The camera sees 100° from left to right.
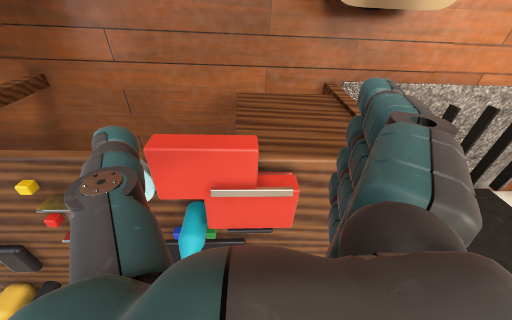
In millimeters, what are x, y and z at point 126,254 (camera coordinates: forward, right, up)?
(78, -47, -34)

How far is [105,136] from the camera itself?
14.7 centimetres

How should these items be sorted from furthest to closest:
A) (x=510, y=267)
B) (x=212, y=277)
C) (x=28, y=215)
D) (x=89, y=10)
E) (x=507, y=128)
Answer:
1. (x=507, y=128)
2. (x=510, y=267)
3. (x=89, y=10)
4. (x=28, y=215)
5. (x=212, y=277)

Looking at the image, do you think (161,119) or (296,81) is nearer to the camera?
(296,81)

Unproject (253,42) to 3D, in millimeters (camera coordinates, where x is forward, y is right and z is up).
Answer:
(1041, -12, 568)

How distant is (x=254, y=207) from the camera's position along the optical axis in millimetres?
513

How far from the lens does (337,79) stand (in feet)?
3.824

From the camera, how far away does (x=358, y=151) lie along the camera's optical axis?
130 mm

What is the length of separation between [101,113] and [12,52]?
422 mm

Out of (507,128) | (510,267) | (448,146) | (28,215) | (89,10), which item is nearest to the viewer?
(448,146)

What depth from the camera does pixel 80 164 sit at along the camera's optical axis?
525 mm

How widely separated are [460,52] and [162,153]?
4.989ft

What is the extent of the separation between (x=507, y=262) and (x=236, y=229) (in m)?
1.597

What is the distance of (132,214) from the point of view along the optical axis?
9.4 centimetres

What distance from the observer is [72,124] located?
4.101 ft

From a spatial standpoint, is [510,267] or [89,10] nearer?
[89,10]

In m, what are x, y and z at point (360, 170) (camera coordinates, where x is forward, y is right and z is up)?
(0.120, 0.058, -0.006)

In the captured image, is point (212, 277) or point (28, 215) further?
point (28, 215)

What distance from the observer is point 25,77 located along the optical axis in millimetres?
1025

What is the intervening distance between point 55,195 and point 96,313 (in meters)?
0.739

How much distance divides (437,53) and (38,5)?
6.163ft

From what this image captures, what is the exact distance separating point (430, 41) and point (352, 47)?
15.38 inches

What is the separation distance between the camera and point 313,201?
0.643 metres
